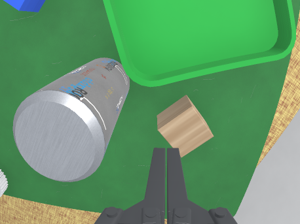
Sideways move to line up with the cube near column 183, row 126, please. In cm, please.
Right: 1.6 centimeters
remaining fingertip advance to the cube near column 183, row 126, in cm?
Roughly 7.6 centimeters
